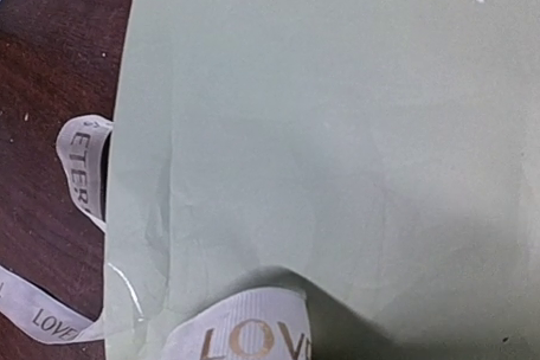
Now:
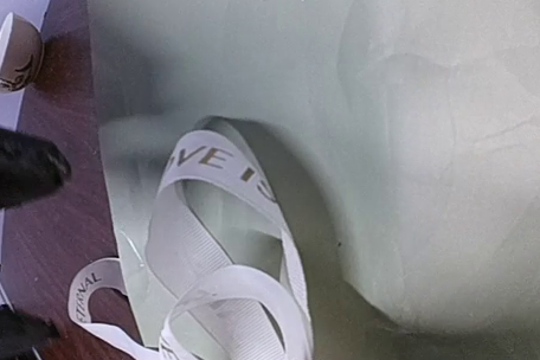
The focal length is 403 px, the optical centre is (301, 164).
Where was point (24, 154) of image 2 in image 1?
moved
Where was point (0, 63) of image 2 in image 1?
out of view
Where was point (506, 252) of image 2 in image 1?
out of view
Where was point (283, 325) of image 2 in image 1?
out of view
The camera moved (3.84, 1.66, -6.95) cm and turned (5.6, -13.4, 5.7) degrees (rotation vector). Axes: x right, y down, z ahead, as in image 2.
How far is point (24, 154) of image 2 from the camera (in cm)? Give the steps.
In image 1: it moved, so can't triangulate
Depth: about 8.3 cm
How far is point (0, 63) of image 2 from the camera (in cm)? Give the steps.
In image 1: out of view, so can't triangulate
Depth: about 40.5 cm
